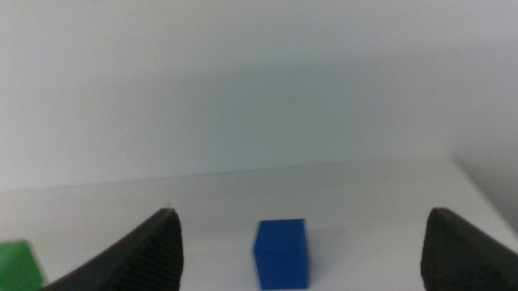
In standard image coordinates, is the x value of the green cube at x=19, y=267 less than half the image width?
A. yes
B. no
A
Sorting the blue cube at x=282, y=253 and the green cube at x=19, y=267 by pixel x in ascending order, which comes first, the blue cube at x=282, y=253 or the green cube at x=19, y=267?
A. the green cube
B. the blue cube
A
